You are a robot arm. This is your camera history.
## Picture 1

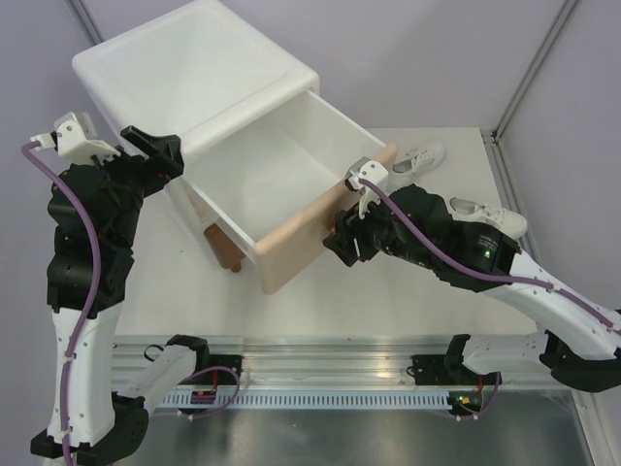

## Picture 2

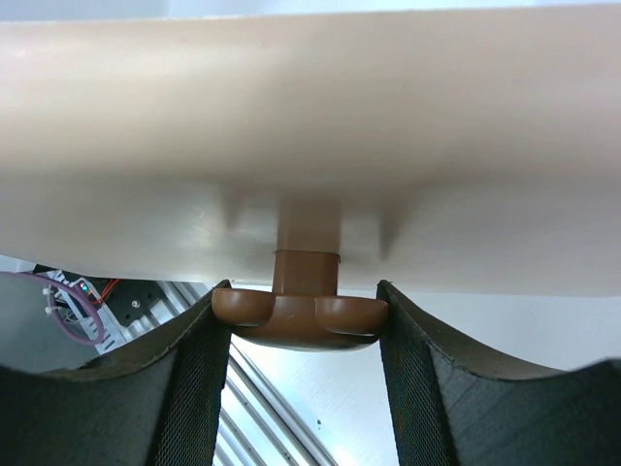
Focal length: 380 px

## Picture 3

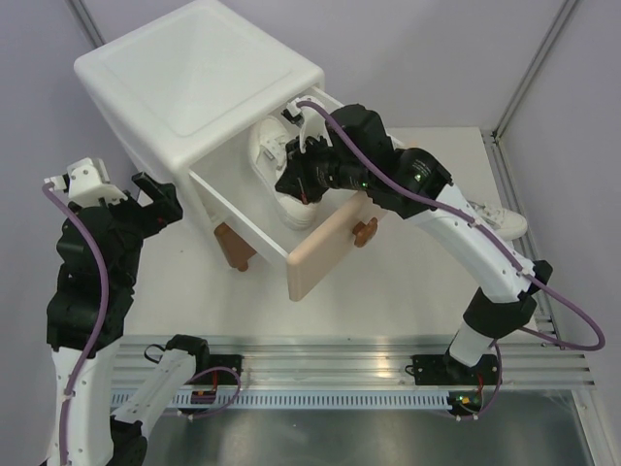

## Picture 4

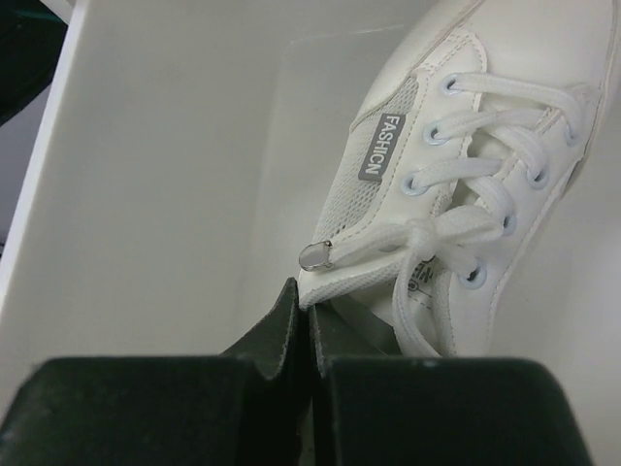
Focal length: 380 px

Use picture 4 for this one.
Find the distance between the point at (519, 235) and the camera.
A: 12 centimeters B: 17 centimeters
A

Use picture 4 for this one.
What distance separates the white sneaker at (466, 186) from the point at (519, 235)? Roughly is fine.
2 centimeters

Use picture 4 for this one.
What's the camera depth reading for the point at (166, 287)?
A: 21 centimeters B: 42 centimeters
A

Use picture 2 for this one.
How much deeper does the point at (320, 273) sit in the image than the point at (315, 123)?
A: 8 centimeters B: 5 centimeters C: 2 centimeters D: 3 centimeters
B

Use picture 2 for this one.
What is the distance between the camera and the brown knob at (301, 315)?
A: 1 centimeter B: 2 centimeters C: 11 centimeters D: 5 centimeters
C

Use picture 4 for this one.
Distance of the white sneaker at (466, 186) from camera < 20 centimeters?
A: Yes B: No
A

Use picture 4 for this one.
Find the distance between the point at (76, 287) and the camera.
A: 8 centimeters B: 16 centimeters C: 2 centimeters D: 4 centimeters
B

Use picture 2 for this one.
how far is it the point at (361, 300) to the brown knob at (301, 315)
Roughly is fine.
2 centimeters

